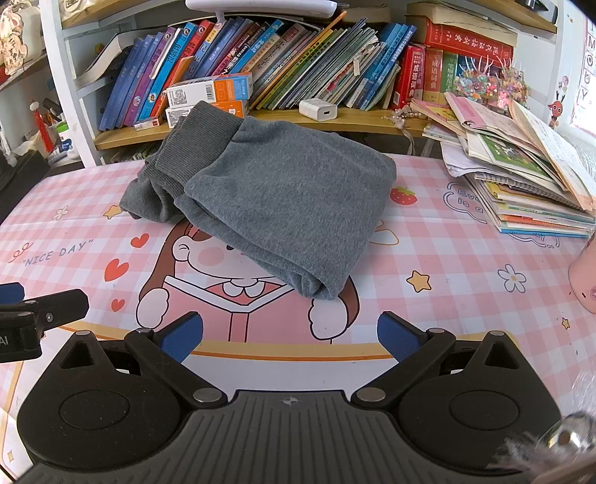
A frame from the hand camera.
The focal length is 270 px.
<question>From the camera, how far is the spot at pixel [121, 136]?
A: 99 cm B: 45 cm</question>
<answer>B</answer>
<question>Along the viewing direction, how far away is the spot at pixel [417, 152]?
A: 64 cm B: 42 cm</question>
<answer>B</answer>
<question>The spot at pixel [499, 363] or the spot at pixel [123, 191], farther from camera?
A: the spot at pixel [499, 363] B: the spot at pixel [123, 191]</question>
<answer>B</answer>
